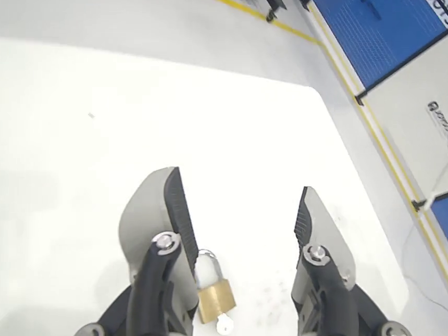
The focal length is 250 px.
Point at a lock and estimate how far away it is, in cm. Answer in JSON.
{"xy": [215, 301], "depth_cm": 27.5}
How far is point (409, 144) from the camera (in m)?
2.709
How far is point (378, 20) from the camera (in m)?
2.628
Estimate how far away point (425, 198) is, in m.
2.735
